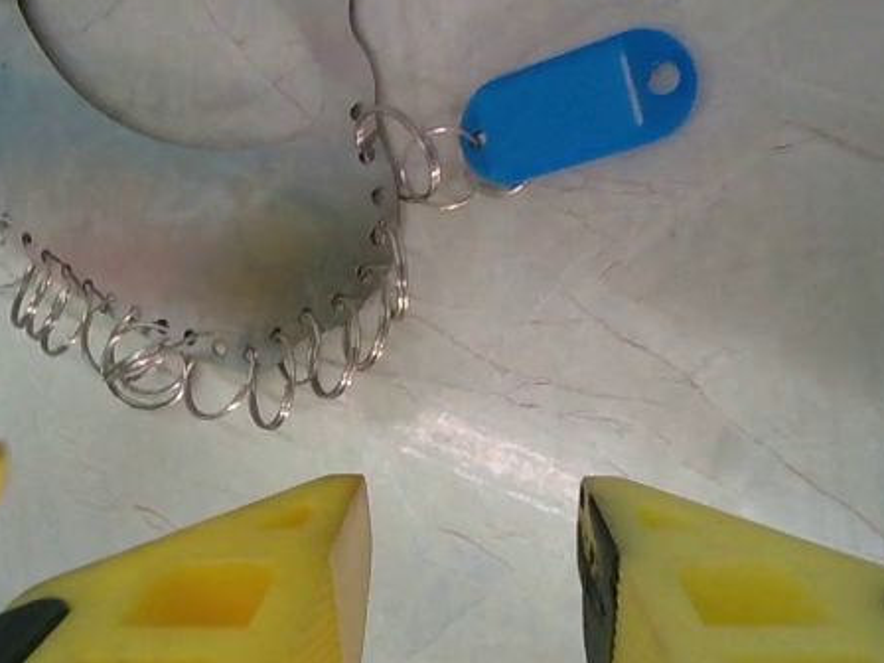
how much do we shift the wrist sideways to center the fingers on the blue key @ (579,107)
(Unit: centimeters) Approximately 2.1 cm right.
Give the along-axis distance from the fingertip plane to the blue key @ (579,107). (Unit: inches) Still 3.0 in.
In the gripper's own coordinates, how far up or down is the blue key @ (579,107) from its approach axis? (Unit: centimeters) Move 2.6 cm up.
